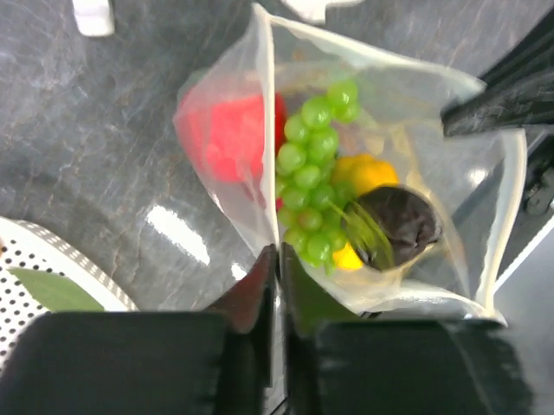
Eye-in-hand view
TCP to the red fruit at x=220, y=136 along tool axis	91 millimeters
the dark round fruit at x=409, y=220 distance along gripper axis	45 millimeters
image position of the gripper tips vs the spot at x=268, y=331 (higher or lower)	Higher
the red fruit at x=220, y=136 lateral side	Left
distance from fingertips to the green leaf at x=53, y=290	310 millimeters
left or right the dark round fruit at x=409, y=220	Right
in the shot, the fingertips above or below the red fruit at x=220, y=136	Below
